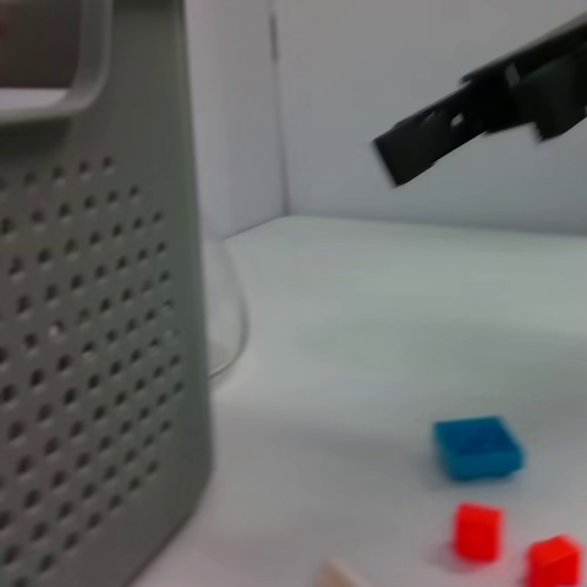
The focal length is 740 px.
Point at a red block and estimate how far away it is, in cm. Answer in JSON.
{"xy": [477, 522], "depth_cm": 26.0}
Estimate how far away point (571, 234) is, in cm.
74.8
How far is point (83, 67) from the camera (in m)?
0.202
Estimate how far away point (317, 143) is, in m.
0.803
